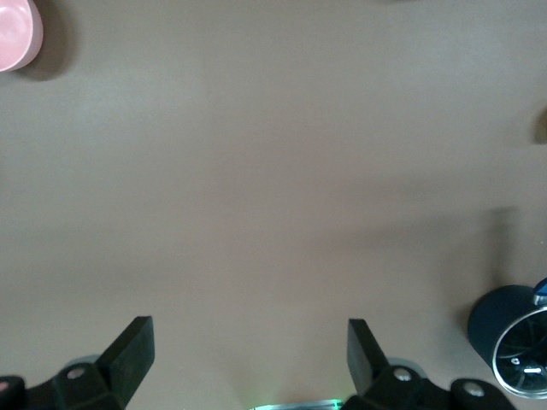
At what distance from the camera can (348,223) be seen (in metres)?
0.560

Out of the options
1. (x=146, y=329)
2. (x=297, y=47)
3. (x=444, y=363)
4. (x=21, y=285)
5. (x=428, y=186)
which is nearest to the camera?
(x=146, y=329)

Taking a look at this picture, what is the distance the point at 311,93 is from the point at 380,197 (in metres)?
0.204

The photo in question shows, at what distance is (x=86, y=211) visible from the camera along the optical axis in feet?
1.813

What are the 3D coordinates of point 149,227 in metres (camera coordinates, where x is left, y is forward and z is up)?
(0.213, 0.560, -0.036)

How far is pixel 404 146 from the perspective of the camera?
531 mm

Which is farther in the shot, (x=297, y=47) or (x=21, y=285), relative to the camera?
(x=21, y=285)

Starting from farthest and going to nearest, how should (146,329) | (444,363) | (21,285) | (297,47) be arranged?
1. (444,363)
2. (21,285)
3. (297,47)
4. (146,329)

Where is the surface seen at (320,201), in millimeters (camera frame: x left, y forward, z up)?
(-75, 549, 9)

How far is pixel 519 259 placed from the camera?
58.1 centimetres

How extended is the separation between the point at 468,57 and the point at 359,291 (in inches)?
16.43

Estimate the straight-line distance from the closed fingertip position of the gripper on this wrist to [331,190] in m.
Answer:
0.404

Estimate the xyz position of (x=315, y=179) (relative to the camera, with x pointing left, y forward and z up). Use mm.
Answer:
(-65, 540, 43)

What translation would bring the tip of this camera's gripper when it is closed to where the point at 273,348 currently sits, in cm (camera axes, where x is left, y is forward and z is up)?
(-0.7, 45.6, -20.7)

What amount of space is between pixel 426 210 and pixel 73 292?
63.6 cm

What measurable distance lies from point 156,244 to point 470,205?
0.538 metres

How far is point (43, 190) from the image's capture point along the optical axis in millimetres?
543

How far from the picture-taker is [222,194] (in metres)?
0.544

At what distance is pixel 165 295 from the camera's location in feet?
1.940

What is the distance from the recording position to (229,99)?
0.509m

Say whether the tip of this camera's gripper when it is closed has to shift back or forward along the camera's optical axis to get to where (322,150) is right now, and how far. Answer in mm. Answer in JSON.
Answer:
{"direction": "forward", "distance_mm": 365}

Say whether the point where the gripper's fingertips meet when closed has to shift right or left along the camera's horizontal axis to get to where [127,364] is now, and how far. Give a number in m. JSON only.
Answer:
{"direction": "left", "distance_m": 0.045}

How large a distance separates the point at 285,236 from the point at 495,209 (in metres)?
0.360

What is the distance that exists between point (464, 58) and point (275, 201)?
1.194ft

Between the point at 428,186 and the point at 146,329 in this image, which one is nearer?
the point at 146,329

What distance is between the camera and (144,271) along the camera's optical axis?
1.901 feet

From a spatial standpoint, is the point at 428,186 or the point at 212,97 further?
the point at 428,186
